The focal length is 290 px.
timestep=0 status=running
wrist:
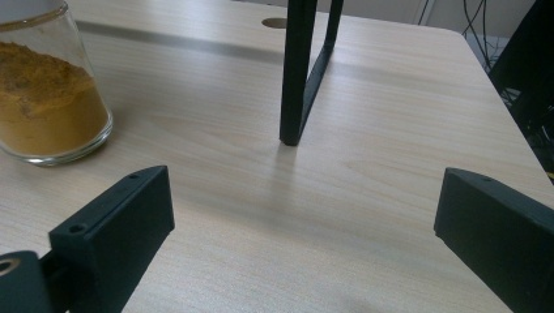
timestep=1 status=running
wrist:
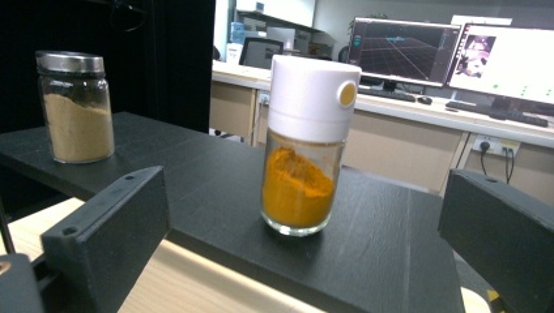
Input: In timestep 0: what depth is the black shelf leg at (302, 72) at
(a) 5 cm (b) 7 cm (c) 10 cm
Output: c
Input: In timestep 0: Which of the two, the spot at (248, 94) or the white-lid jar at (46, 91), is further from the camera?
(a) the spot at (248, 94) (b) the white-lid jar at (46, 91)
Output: a
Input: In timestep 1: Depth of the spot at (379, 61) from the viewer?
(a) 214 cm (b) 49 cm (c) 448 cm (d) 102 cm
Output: a
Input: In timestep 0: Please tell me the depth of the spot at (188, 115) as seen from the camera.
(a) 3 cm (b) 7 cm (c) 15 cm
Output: c
